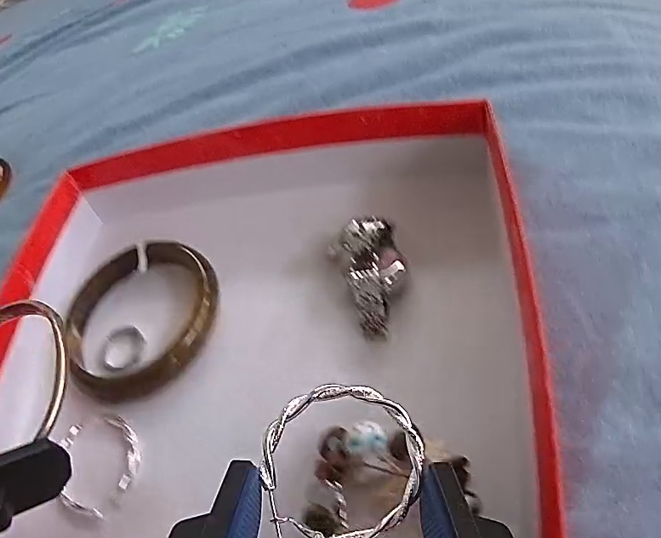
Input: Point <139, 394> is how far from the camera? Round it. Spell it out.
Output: nineteen centimetres
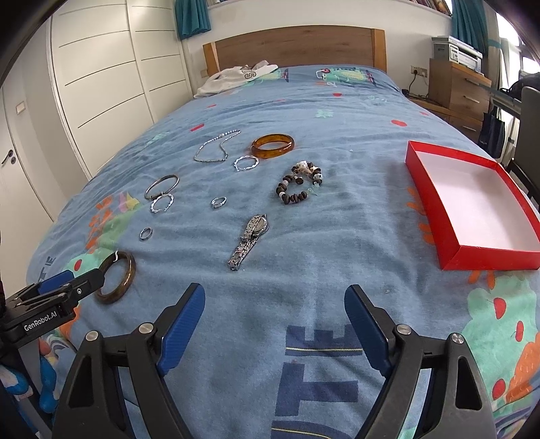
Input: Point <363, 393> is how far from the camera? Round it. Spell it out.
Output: ten centimetres
